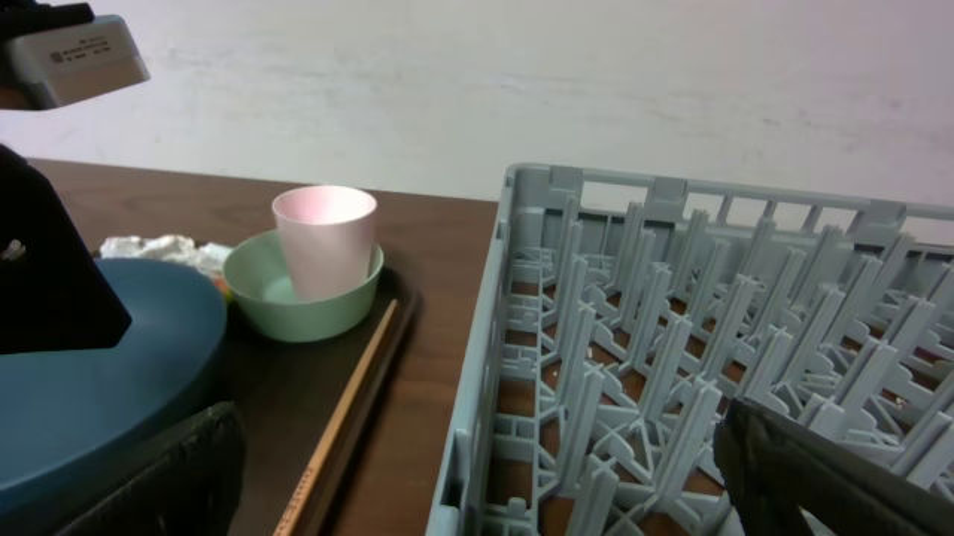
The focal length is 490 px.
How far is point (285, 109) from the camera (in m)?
0.58
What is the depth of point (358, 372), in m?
0.33
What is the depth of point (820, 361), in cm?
33.9
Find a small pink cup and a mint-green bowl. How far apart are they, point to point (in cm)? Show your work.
Small pink cup: at (319, 247), depth ≈ 34.1 cm
Mint-green bowl: at (292, 320), depth ≈ 33.4 cm
Offset in the image plane ≈ 5.3 cm
Depth offset = 34.1 - 33.4 = 0.7 cm
Distance = √(offset in the image plane² + depth offset²) = √(5.3² + 0.7²) = 5.3 cm
